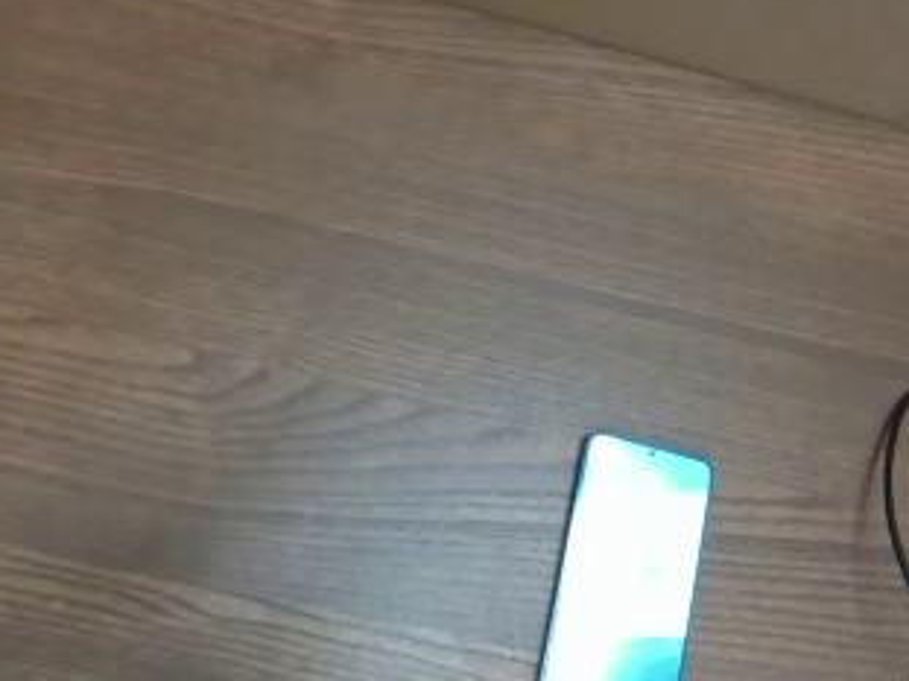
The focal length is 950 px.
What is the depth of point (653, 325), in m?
0.558
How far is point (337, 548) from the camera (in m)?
0.503
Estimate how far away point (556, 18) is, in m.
0.585
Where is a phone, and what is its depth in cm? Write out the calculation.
Pixel: (615, 650)
Opposite edges: (558, 577), (690, 599)
Size in the image = √((690 - 558)² + (599 - 577)²) = 134 px
Physical size ≈ 7.4 cm
Depth = focal length × physical size / size in the image = 950 × 7.4 / 134 = 52.5 cm
